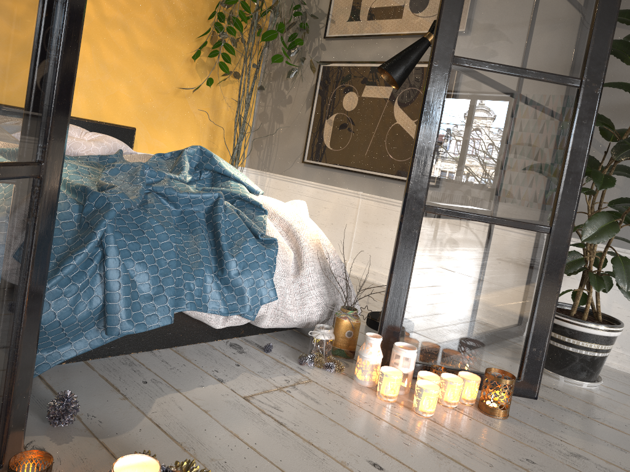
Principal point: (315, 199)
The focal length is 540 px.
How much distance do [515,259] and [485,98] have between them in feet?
2.02

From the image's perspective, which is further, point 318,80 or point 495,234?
point 318,80

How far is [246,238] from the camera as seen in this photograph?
2.05 m

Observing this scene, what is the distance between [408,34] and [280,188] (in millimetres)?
1610

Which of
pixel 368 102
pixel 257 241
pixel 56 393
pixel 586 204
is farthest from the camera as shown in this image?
pixel 368 102

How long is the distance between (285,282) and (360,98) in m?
2.18

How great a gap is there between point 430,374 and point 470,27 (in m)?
1.26

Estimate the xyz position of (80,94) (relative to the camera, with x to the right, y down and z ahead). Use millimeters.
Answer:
(-1598, -708, 3706)

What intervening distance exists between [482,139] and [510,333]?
0.74 meters

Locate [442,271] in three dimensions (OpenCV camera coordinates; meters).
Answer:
(0.48, 0.28, 2.05)

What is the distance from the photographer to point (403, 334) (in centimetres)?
207

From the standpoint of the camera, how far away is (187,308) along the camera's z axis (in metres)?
1.78

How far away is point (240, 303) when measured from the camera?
197 centimetres

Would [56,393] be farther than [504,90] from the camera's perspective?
No

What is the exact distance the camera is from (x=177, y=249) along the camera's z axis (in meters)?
1.89

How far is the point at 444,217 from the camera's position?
2036 mm

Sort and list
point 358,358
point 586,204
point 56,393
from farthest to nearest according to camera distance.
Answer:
1. point 586,204
2. point 358,358
3. point 56,393

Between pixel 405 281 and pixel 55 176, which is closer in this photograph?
pixel 55 176

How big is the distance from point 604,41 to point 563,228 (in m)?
0.70

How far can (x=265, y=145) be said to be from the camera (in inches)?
185

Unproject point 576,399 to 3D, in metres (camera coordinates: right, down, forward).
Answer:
(1.05, 0.81, 2.19)

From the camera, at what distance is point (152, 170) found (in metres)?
2.05

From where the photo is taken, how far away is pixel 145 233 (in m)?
1.79
